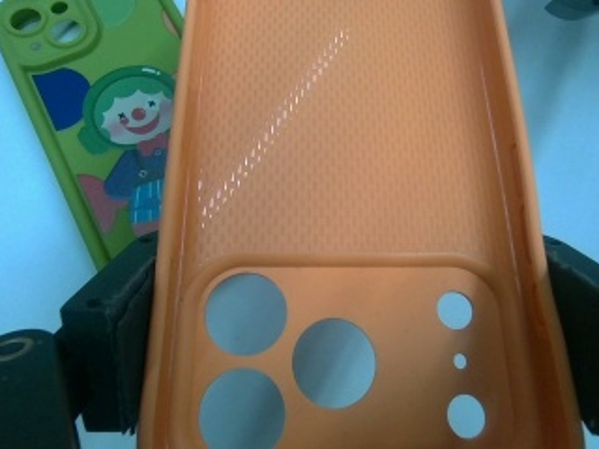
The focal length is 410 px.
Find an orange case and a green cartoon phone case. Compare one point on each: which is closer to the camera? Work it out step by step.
Orange case: pixel (352, 195), depth ≈ 8.3 cm
Green cartoon phone case: pixel (90, 51), depth ≈ 17.3 cm
Comparison: 8.3 < 17.3
Closer: orange case
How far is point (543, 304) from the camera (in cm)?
7.0
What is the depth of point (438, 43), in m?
0.097
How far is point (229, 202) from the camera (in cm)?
8.2
